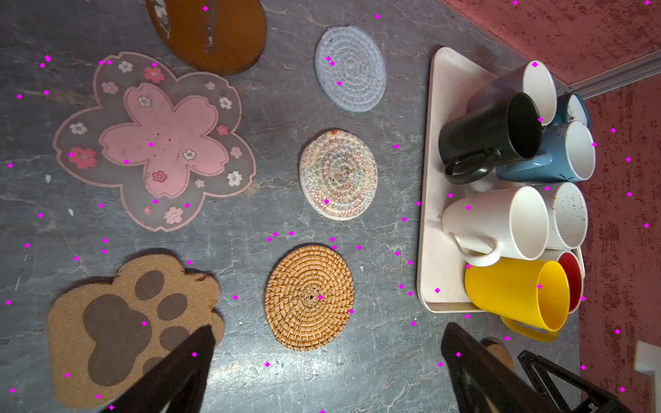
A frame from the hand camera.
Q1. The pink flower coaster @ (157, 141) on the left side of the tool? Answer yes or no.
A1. Yes

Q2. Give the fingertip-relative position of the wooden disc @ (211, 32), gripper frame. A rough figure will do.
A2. 11 centimeters left, 13 centimeters up, 22 centimeters forward

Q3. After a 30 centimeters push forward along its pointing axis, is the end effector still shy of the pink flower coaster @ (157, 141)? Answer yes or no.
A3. No

